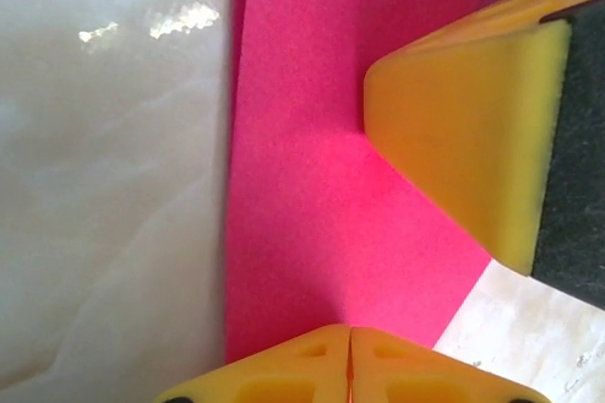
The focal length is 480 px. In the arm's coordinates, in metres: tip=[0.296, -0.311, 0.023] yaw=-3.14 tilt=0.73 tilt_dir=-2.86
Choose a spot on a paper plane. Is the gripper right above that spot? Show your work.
Paper plane: pixel (320, 120)
Where the gripper would land: (330, 333)
Error right in the image ≈ -0.003 m
Error up in the image ≈ 0.044 m
Image right, in the arm's axes = (cos(yaw), sin(yaw)) = (cos(-3.14), sin(-3.14)) = (-1.000, -0.002)
Image up, in the arm's axes = (-sin(yaw), cos(yaw)) = (0.002, -1.000)
Move = error right * image right + error up * image up = -0.003 * (-1.000, -0.002) + 0.044 * (0.002, -1.000) = (0.003, -0.044) m
New position = tip + move = (0.296, -0.311) + (0.003, -0.044) = (0.299, -0.355) m
Length of the move = sqrt(0.003^2 + (-0.044)^2) = 0.044 m
Lined up (within 0.02 m)? 0.044 >= 0.02, so no
